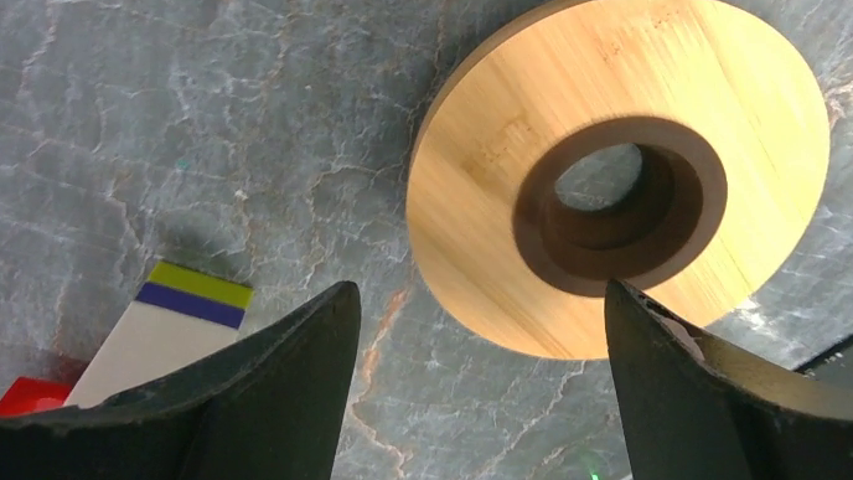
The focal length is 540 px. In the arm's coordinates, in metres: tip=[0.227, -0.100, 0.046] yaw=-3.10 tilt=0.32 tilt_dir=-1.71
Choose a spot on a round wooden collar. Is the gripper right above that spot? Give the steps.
Round wooden collar: at (641, 66)
Where the gripper would land: (478, 267)
Offset right in the picture ≈ 0.040 m
Offset up in the picture ≈ 0.058 m
Picture right, in the arm's axes = (cos(yaw), sin(yaw)) = (cos(-3.10), sin(-3.10)) = (-0.999, -0.042)
Picture up, in the arm's axes = (-sin(yaw), cos(yaw)) = (0.042, -0.999)
Move = offset right × picture right + offset up × picture up = 0.040 × (-0.999, -0.042) + 0.058 × (0.042, -0.999) = (-0.038, -0.060) m
New position = tip + move = (0.227, -0.100) + (-0.038, -0.060) = (0.189, -0.160) m
Length of the move = √((-0.038)² + (-0.060)²) = 0.071 m
Lined up (within 0.02 m)? 0.071 ≥ 0.02, so no
